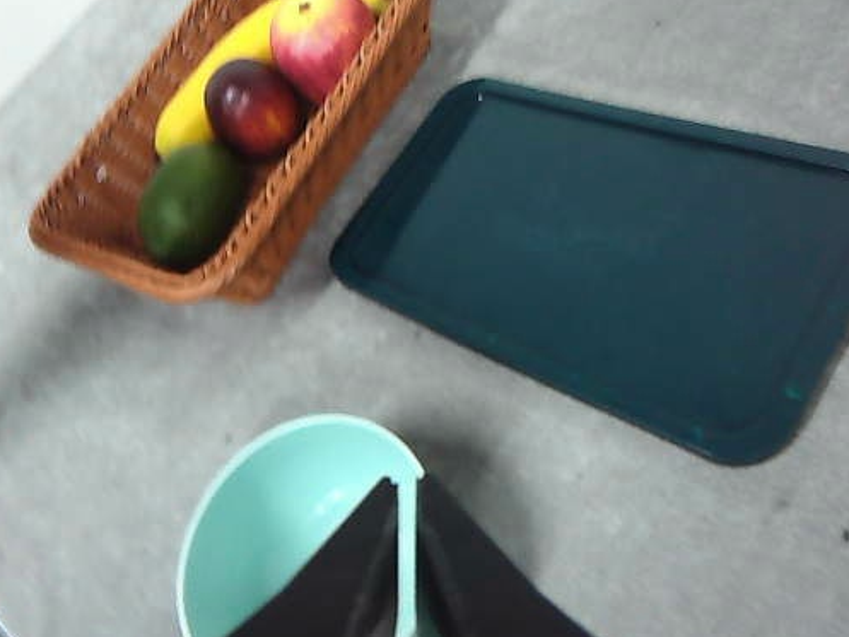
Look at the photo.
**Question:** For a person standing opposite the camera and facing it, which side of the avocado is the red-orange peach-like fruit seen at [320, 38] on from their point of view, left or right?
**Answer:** left

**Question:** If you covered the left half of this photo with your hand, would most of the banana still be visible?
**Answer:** no

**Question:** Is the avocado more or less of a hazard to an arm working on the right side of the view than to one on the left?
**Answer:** less

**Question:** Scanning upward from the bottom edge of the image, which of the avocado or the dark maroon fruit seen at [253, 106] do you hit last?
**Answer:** the dark maroon fruit

